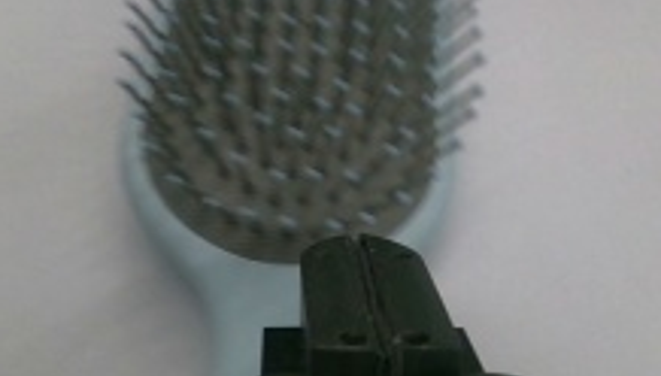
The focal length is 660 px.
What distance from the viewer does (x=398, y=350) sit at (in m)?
0.07

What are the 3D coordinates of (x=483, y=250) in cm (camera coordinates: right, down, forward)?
(3.5, 1.5, 15.3)

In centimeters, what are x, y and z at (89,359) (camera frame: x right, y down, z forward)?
(-5.1, 3.6, 13.3)

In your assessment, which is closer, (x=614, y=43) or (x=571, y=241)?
(x=571, y=241)

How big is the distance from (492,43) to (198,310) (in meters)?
0.10

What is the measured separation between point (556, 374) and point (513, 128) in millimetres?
62

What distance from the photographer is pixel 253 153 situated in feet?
0.36

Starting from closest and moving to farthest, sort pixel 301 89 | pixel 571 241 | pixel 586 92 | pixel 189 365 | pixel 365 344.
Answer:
pixel 365 344 → pixel 301 89 → pixel 189 365 → pixel 571 241 → pixel 586 92

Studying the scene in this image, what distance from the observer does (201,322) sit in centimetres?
13.8

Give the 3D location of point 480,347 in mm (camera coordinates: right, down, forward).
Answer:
(32, 34, 141)

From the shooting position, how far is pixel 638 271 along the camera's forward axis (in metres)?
0.15

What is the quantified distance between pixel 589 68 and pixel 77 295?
0.461ft

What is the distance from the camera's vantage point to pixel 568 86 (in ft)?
0.58

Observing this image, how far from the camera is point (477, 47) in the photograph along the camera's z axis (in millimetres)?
181

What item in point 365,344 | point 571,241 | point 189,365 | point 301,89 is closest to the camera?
point 365,344

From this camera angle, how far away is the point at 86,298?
13.9 centimetres

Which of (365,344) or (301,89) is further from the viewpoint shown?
(301,89)

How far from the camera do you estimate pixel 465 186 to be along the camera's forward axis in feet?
0.53

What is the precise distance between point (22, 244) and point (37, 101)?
0.04 m

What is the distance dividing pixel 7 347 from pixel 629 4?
0.18 m

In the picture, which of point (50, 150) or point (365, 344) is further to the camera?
point (50, 150)

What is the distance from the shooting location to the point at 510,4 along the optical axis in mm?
189

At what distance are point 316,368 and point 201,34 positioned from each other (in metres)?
0.06
